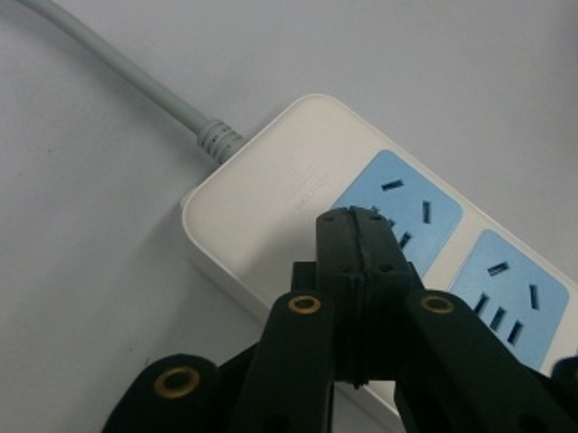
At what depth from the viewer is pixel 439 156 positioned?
170 millimetres

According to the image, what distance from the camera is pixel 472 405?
0.048 metres

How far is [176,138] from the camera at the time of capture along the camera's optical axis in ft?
0.503

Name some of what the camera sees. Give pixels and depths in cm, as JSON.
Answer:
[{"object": "power strip", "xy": [280, 172], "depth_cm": 12.2}]

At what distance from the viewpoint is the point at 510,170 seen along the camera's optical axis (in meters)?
0.173

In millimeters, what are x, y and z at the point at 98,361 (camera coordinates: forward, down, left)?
(120, 43, 57)

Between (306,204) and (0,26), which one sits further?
(0,26)

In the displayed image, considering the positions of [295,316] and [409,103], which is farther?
[409,103]

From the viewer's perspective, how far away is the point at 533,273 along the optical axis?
120mm

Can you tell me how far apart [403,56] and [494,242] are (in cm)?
11.1

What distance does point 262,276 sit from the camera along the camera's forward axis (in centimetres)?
10.9

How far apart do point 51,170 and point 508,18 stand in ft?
0.788

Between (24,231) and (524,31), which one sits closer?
(24,231)

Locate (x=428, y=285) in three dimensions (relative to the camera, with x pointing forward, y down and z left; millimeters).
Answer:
(113, 21, -41)

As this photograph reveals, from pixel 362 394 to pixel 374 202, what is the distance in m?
0.056

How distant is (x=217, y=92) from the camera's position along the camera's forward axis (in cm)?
16.4

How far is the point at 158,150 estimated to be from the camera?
5.91 inches

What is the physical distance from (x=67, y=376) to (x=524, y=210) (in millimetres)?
181
